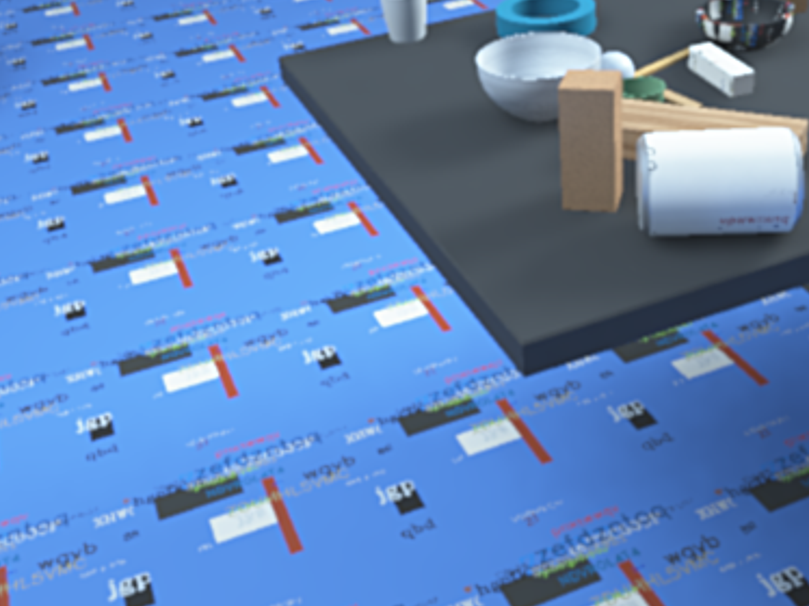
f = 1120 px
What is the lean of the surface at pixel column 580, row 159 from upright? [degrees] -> 0 deg
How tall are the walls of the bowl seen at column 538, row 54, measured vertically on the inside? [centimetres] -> 5.5 centimetres
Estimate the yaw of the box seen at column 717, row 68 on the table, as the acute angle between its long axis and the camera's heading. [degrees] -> 11 deg
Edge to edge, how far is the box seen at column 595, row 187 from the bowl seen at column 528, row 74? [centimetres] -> 9.7 centimetres
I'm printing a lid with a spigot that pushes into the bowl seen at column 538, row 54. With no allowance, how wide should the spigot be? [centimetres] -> 10.9 centimetres
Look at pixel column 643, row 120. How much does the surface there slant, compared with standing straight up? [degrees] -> 88 deg
